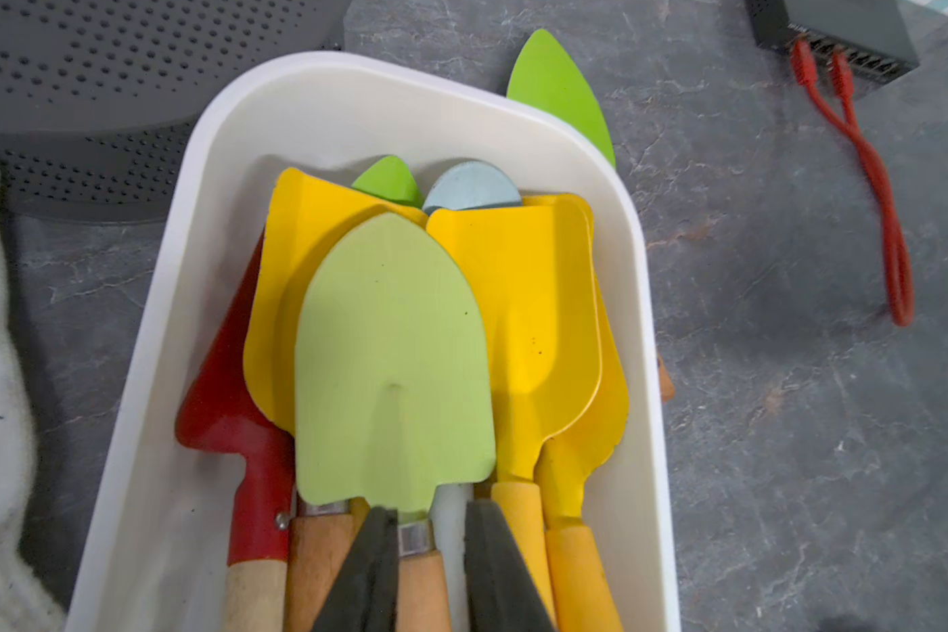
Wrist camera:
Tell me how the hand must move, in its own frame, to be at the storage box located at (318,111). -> 3.7 cm to the left, 6.5 cm up and 10.1 cm forward
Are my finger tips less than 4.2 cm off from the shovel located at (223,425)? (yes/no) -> no
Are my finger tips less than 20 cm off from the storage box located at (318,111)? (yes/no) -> yes
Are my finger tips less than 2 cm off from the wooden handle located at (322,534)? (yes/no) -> no
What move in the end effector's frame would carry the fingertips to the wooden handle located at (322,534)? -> 3.0 cm to the left, 3.5 cm down and 2.4 cm forward
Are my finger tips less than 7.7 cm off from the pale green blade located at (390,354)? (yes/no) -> yes
